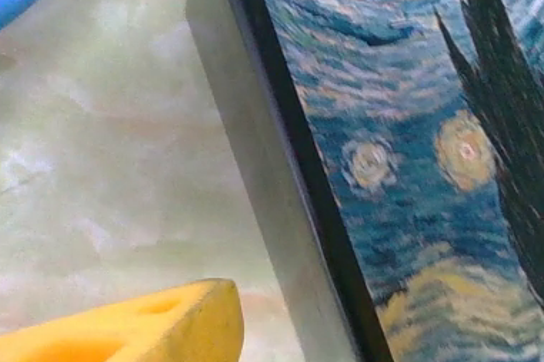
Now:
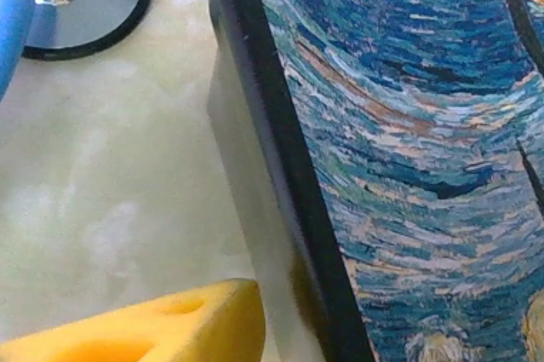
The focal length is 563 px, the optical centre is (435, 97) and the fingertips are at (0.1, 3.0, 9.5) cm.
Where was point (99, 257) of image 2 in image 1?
[163, 61]
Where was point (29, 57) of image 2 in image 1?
out of view
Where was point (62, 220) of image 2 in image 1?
[136, 30]
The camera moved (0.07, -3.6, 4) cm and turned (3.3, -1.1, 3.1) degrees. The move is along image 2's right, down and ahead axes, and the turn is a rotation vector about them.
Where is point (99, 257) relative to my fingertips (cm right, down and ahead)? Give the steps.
In image 1: (163, 61)
Lens distortion: small
Corrected for the turn = (163, 61) rotated by (-3.3, 1.1, -3.1) degrees = (176, 108)
Shift in y = 108 − 257 = -149 px
Pixels from centre = 108 − 97 = 11 px
Depth = (focal length × move down − pixels from centre × move ahead) ÷ shift = (563 × (-3.6) − 11 × 4) ÷ (-149) = (-2026.8 − 44) ÷ (-149) = -2070.8 ÷ (-149) = 13.9 cm
Right of the camera = (x − centre x) × depth ÷ focal length = (99 − 435) × 13.9 ÷ 563 = -8.3 cm
Down from the camera = (y − centre y) × depth ÷ focal length = (257 − 97) × 13.9 ÷ 563 = 4.0 cm
From the fingertips = (right, down, depth) − fingertips = (-8.3, 4.0, 13.9) − (0.1, 3.0, 9.5) = (-8.4, 1.0, 4.4) cm
Is that point where the fingertips would close? no
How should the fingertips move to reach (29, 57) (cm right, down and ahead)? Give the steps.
In image 1: out of view, so can't triangulate
Depth by eye ≈ 14.0 cm
Right of the camera = (x − centre x) × depth ÷ focal length = (29 − 435) × 14.0 ÷ 563 = -10.1 cm
Down from the camera = (y − centre y) × depth ÷ focal length = (57 − 97) × 14.0 ÷ 563 = -1.0 cm
From the fingertips = (right, down, depth) − fingertips = (-10.1, -1.0, 14.0) − (0.1, 3.0, 9.5) = (-10.2, -4.0, 4.5) cm
Is that point where the fingertips would close? no
